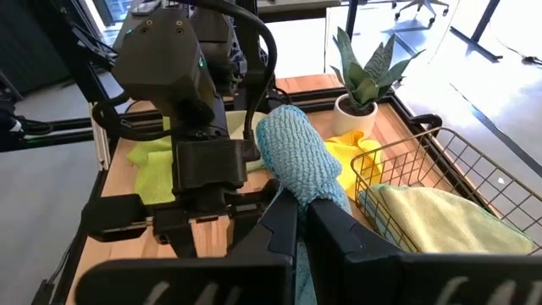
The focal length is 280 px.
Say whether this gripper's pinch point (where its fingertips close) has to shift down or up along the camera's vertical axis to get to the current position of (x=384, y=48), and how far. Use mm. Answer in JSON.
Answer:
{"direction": "up", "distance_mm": 244}

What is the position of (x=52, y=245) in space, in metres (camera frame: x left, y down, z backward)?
(1.133, 0.470, -1.380)

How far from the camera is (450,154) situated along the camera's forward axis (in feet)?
2.02

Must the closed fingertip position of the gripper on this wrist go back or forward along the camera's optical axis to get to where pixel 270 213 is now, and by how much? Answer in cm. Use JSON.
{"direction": "back", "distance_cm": 2.8}

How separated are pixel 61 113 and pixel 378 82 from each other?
8.355 feet

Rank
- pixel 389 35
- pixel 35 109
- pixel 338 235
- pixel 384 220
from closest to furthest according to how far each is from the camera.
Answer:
pixel 338 235
pixel 384 220
pixel 35 109
pixel 389 35

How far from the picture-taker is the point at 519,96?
2.23m

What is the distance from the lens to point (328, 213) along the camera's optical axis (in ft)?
0.26

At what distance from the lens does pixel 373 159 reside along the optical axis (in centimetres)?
59.1

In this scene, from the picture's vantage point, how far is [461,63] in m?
2.64

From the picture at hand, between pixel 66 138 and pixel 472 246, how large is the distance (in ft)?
2.88

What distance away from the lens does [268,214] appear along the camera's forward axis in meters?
0.08

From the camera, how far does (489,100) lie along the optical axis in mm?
2209

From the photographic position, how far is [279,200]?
92mm

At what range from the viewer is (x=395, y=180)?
58.4 centimetres

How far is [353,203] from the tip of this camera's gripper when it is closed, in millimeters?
465

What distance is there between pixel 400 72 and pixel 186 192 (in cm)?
49.1

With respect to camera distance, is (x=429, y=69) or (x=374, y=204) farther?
(x=429, y=69)

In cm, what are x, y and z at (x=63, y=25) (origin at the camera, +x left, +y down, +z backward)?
(38.8, -23.3, -49.7)

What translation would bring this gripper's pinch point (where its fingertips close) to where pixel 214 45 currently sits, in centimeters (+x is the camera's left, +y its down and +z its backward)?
(5.9, -10.4, -10.8)

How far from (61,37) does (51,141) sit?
0.29 meters

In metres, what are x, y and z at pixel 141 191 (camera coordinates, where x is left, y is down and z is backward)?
(0.275, 0.078, -0.563)

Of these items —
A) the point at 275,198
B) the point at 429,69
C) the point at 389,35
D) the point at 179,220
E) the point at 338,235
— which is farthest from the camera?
the point at 389,35

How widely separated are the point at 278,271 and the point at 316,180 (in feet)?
0.21

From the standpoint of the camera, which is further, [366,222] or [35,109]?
[35,109]

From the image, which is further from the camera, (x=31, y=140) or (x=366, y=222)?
(x=31, y=140)

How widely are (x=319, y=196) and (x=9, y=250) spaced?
1.91m
